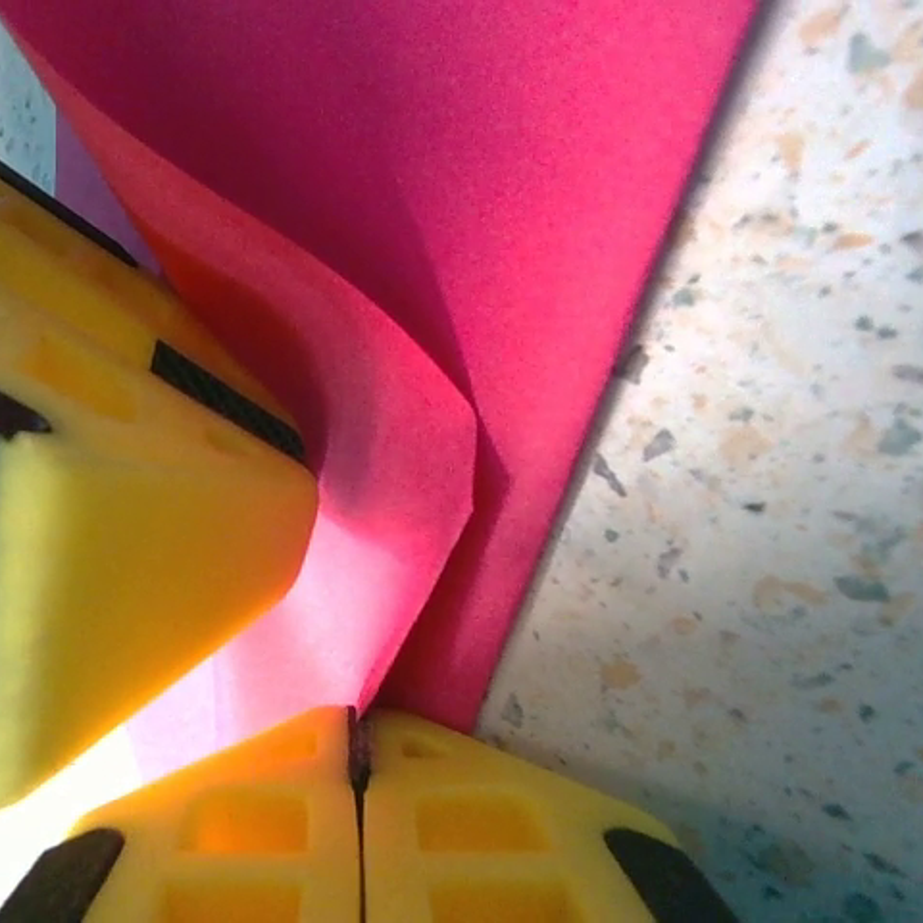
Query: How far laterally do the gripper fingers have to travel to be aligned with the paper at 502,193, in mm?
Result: Around 12 millimetres to the right.
